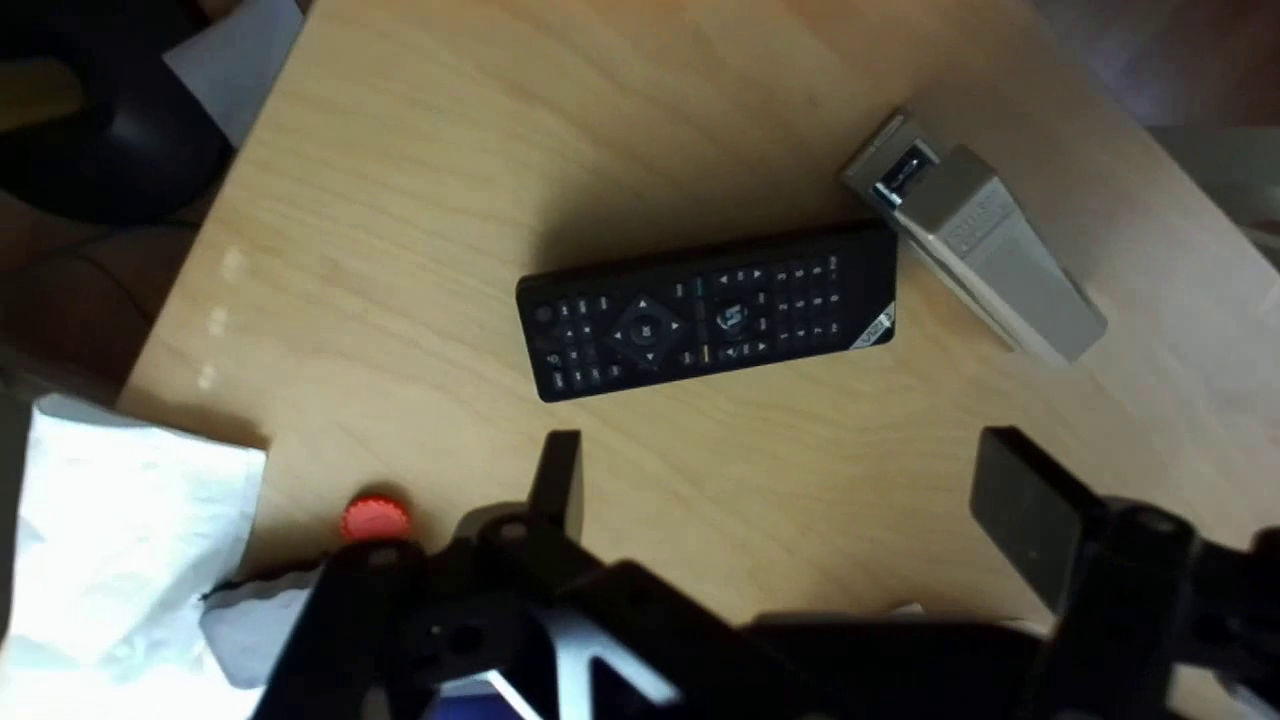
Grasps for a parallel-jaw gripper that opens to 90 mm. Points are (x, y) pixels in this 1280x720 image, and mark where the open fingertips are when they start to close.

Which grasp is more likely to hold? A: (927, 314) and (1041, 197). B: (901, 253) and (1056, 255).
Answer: A

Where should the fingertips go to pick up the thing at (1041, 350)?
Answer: [[937, 308], [1039, 214]]

